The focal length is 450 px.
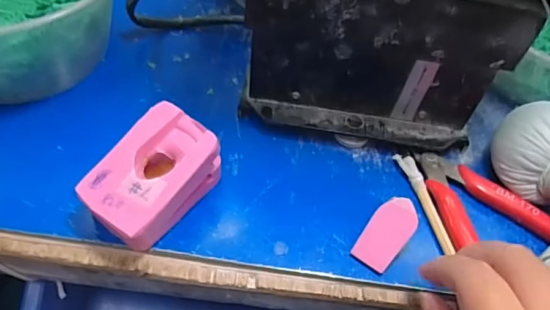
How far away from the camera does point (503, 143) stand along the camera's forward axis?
0.284m

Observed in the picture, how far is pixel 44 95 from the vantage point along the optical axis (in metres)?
0.309

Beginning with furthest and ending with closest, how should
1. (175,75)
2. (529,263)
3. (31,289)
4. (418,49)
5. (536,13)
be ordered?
1. (175,75)
2. (31,289)
3. (418,49)
4. (536,13)
5. (529,263)

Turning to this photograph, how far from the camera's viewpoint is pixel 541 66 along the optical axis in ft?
1.037

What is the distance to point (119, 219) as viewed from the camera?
0.761ft

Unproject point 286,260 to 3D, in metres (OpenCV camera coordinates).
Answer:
(0.007, 0.059, 0.257)

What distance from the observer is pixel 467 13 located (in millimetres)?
238

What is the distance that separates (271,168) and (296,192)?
0.92 inches

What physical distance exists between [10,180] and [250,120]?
0.502 feet

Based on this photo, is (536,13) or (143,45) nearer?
(536,13)

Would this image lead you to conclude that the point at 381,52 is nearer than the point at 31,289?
Yes

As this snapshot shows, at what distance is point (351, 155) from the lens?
308 millimetres

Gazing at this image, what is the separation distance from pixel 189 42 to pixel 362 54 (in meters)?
0.157

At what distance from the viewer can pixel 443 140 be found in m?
0.302

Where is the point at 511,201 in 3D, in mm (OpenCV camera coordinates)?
(146, 29, 279)

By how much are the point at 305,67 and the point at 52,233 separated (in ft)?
0.581

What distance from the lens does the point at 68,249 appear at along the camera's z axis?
25.3 centimetres

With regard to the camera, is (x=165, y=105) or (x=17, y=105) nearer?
(x=165, y=105)

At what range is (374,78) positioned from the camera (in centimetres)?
28.3

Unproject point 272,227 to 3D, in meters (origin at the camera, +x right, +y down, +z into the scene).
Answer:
(-0.001, 0.043, 0.269)

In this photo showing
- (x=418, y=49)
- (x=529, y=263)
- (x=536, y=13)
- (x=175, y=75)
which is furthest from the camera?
(x=175, y=75)

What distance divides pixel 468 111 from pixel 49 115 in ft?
0.914
